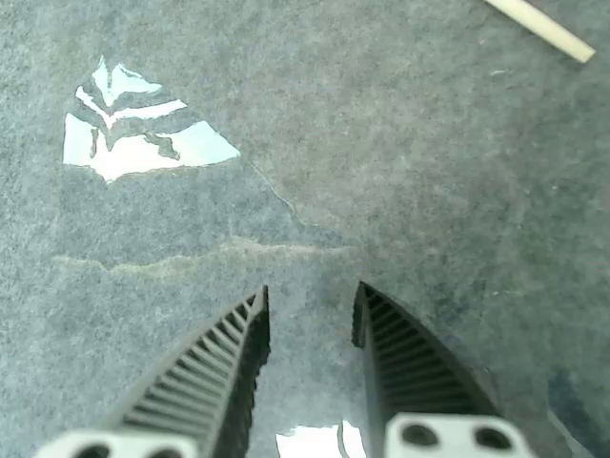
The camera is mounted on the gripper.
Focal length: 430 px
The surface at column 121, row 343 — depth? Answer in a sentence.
The estimated depth of the surface at column 121, row 343 from the camera is 162 millimetres.
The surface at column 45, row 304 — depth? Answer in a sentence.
The estimated depth of the surface at column 45, row 304 from the camera is 174 millimetres.
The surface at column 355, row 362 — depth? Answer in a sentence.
The estimated depth of the surface at column 355, row 362 from the camera is 138 millimetres.
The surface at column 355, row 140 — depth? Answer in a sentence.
The estimated depth of the surface at column 355, row 140 from the camera is 150 millimetres.
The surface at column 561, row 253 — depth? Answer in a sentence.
The estimated depth of the surface at column 561, row 253 from the camera is 127 millimetres.
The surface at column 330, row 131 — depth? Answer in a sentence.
The estimated depth of the surface at column 330, row 131 from the camera is 153 millimetres.
